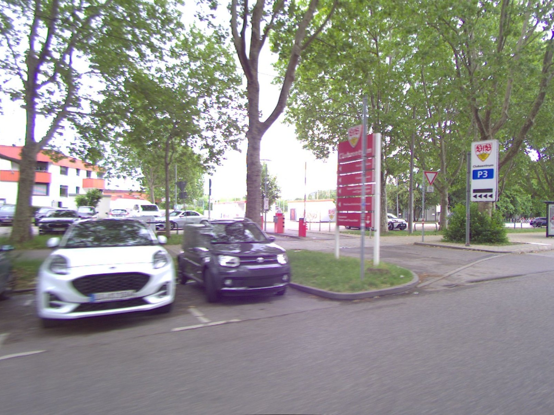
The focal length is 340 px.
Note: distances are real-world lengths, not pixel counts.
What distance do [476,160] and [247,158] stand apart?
37.1ft

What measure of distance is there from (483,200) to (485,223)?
1.61 meters

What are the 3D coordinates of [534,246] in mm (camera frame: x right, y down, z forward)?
(12168, 1773, 15845)

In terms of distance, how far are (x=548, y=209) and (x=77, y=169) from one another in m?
52.5

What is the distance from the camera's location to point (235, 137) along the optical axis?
19.2 m

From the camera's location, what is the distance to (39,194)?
40794mm

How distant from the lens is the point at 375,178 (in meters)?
9.54

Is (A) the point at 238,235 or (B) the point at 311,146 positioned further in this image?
(B) the point at 311,146

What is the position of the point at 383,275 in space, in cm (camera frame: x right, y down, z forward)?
(247, 150, 783)

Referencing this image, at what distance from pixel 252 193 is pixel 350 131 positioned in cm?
358

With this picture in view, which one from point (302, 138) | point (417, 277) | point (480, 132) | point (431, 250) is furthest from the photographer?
point (302, 138)

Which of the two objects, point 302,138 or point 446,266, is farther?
point 302,138

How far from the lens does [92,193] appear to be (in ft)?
117

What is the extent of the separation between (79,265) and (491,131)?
2026 centimetres

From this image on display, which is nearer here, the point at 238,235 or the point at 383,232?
the point at 238,235

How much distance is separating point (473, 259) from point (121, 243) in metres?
11.0

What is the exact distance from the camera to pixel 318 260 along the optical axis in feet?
32.8

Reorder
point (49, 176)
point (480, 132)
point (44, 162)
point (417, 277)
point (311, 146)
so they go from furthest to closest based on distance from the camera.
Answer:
point (44, 162)
point (49, 176)
point (311, 146)
point (480, 132)
point (417, 277)

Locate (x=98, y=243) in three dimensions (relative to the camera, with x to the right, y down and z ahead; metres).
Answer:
(-2.78, 0.54, 5.38)

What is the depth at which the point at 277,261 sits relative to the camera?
21.6 feet

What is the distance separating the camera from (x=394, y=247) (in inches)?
583

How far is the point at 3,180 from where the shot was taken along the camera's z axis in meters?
39.2

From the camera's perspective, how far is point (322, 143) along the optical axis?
3148 cm
